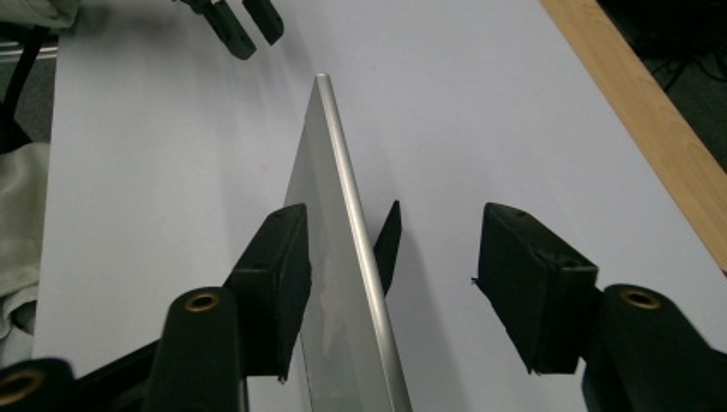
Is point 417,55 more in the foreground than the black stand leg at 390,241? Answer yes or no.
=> no
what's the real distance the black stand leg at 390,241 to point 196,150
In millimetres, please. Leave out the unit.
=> 183
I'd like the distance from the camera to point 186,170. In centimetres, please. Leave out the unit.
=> 31.1
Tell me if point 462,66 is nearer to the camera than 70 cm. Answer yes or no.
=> yes
